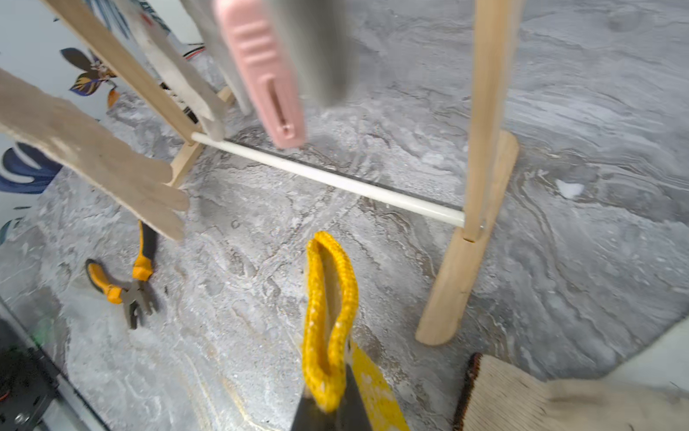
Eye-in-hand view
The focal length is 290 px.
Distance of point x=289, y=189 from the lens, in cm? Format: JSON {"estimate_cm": 38.4}
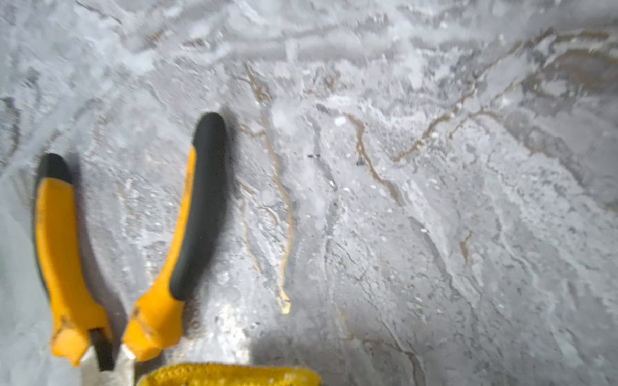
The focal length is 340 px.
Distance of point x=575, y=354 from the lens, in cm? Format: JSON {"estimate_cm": 11.6}
